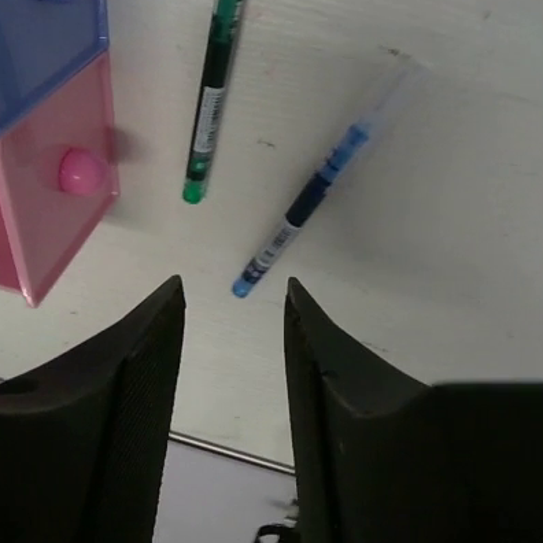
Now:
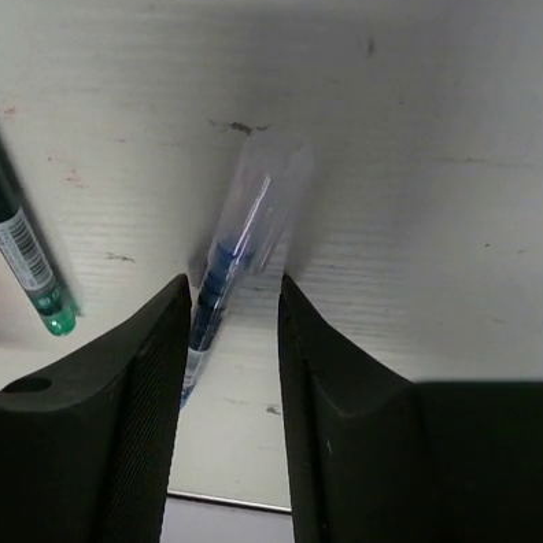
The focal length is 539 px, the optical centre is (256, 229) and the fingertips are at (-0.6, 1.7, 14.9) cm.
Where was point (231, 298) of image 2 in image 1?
[330, 188]
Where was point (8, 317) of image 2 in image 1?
[142, 192]
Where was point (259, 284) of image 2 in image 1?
[355, 178]
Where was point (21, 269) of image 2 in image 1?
[203, 131]
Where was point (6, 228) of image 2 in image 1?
[215, 93]
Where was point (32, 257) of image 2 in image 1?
[214, 124]
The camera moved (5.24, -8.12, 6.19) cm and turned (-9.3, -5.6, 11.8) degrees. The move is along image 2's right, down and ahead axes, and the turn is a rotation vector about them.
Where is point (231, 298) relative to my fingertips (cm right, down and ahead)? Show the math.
In image 1: (330, 188)
Lens distortion: small
Corrected for the turn = (330, 188) rotated by (9.3, 5.6, -11.8) degrees = (367, 76)
Shift in y = 76 − 298 = -222 px
Pixels from centre = 76 − 229 = -153 px
Depth = (focal length × move down − pixels from centre × move ahead) / shift = (539 × (-8.12) − (-153) × 6.19) / (-222) = (-4376.68 − (-947.07)) / (-222) = -3429.61 / (-222) = 15.4 cm
Right of the camera = (x − centre x) × depth / focal length = (231 − 256) × 15.4 / 539 = -0.7 cm
Down from the camera = (y − centre y) × depth / focal length = (298 − 229) × 15.4 / 539 = 2.0 cm
From the fingertips = (right, down, depth) − fingertips = (-0.7, 2.0, 15.4) − (-0.6, 1.7, 14.9) = (-0.1, 0.3, 0.5) cm
Between the fingers? yes
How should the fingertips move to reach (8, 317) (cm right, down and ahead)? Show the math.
In image 1: (142, 192)
Lens distortion: small
Corrected for the turn = (142, 192) rotated by (9.3, 5.6, -11.8) degrees = (180, 123)
Shift in y = 123 − 317 = -194 px
Pixels from centre = 123 − 229 = -106 px
Depth = (focal length × move down − pixels from centre × move ahead) / shift = (539 × (-8.12) − (-106) × 6.19) / (-194) = (-4376.68 − (-656.14)) / (-194) = -3720.54 / (-194) = 19.2 cm
Right of the camera = (x − centre x) × depth / focal length = (8 − 256) × 19.2 / 539 = -8.8 cm
Down from the camera = (y − centre y) × depth / focal length = (317 − 229) × 19.2 / 539 = 3.1 cm
From the fingertips = (right, down, depth) − fingertips = (-8.8, 3.1, 19.2) − (-0.6, 1.7, 14.9) = (-8.2, 1.4, 4.3) cm
Between the fingers? no
